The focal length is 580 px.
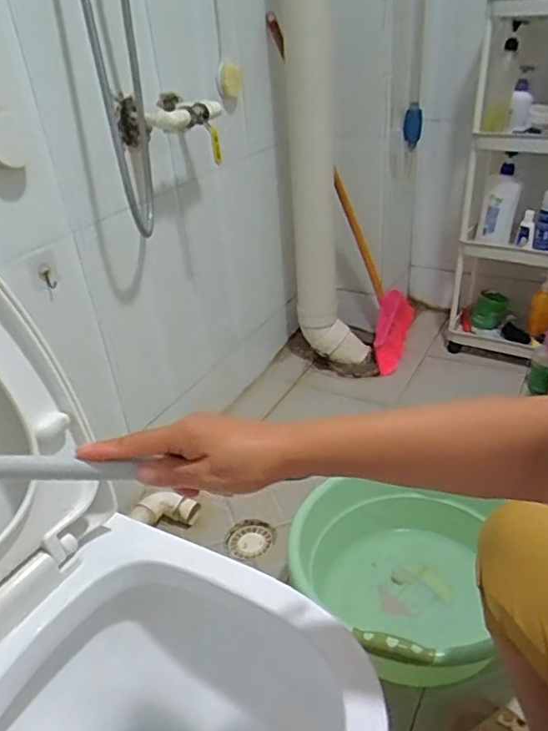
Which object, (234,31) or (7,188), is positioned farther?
(234,31)

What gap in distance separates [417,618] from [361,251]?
1.044 metres

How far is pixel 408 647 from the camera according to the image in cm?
74.3

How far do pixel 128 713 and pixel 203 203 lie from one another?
100.6 cm

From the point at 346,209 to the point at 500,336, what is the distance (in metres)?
0.574

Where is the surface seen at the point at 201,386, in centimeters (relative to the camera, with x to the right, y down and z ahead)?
(-18.1, 5.7, 147.8)

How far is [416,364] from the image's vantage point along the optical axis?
1.673m

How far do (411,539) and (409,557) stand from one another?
34 millimetres

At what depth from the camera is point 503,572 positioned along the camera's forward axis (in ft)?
1.931

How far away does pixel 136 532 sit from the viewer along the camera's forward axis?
688mm

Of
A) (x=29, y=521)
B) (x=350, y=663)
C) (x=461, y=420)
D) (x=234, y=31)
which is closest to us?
(x=461, y=420)

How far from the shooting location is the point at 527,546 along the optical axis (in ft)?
1.913

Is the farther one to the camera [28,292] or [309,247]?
[309,247]

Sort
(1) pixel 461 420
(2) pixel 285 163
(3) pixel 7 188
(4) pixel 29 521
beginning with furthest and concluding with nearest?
(2) pixel 285 163
(3) pixel 7 188
(4) pixel 29 521
(1) pixel 461 420

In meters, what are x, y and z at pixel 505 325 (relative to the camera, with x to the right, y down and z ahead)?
(0.677, -0.116, 1.677)

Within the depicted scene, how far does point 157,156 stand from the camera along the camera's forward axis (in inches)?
44.27

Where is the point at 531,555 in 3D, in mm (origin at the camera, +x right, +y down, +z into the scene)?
(270, 199, 580)

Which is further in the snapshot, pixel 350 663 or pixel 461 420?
pixel 350 663

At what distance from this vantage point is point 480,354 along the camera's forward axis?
1.636m

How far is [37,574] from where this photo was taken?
0.614 m

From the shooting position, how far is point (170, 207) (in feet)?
3.939

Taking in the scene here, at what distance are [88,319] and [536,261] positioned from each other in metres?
1.097

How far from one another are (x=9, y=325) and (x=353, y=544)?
734mm
